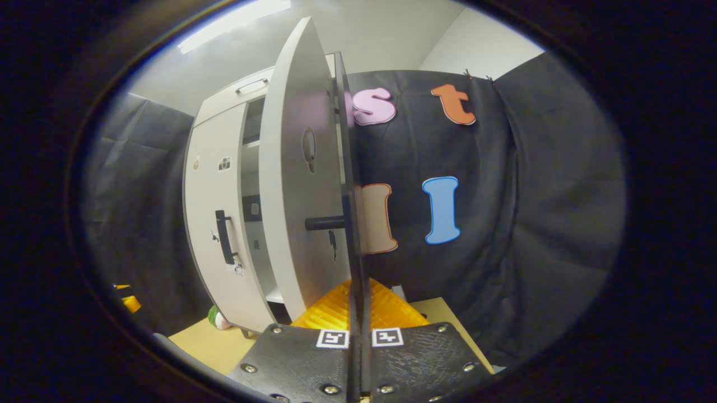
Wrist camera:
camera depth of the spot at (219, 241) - 35 cm
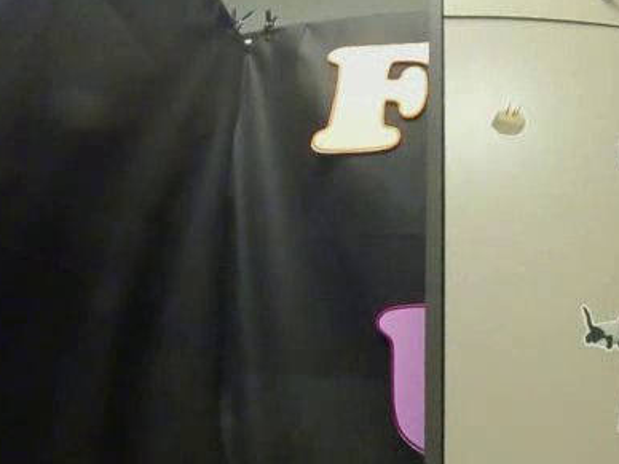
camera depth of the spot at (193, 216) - 93 cm
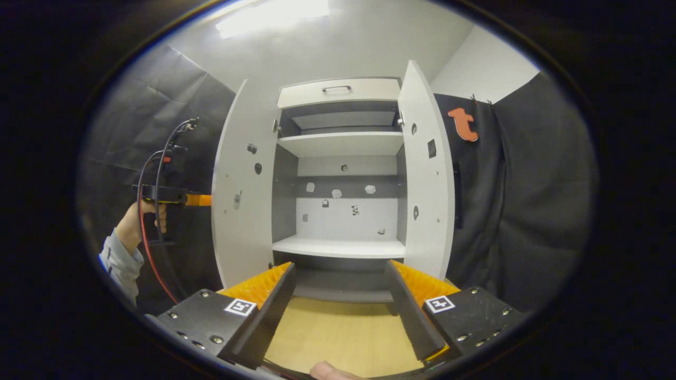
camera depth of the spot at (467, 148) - 76 cm
